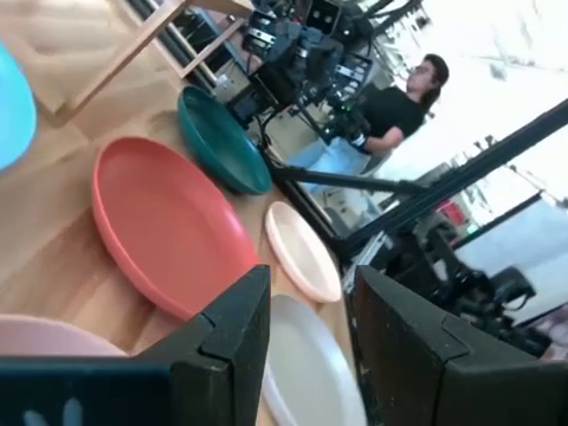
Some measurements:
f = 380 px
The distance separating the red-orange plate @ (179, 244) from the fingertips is 11.2 inches.
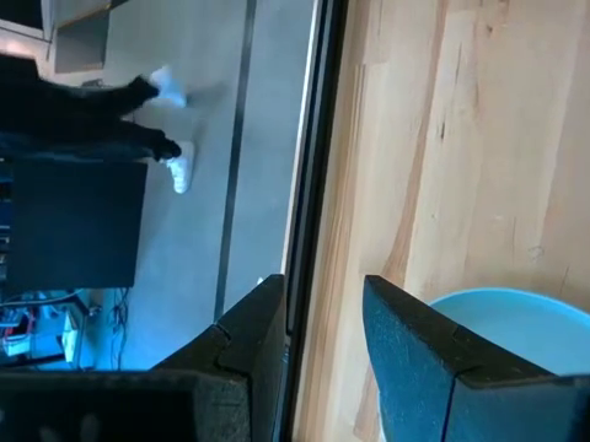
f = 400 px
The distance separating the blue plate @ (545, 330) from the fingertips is 7.9 inches.
